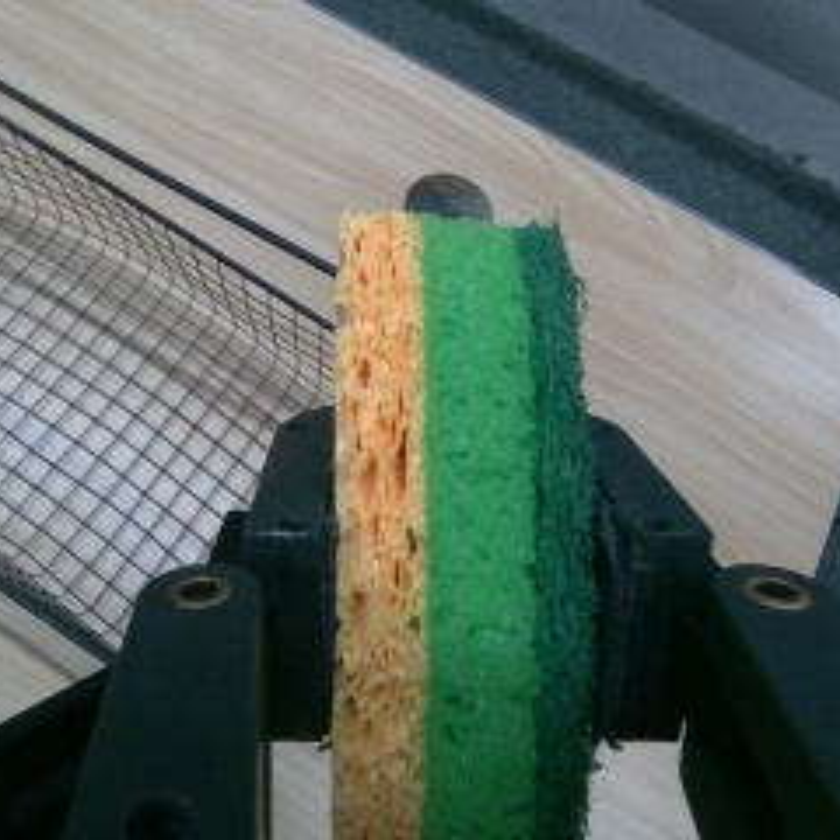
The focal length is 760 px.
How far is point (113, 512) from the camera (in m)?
0.330
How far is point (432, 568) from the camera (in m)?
0.075
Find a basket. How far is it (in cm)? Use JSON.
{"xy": [64, 411], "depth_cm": 34.9}
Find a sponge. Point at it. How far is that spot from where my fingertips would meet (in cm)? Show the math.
Where the fingertips would meet: pixel (440, 463), depth ≈ 11.2 cm
Sponge: pixel (467, 603), depth ≈ 7.4 cm
Ahead = object depth − fingertip depth = 7.4 − 11.2 = -3.8 cm
Right of the fingertips ≈ 0.0 cm
Down from the fingertips ≈ 1.1 cm
Straight-line distance = √(ahead² + right² + down²) = √((-3.8)² + 0.0² + 1.1²) = 4.0 cm
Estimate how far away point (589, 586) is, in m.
0.077
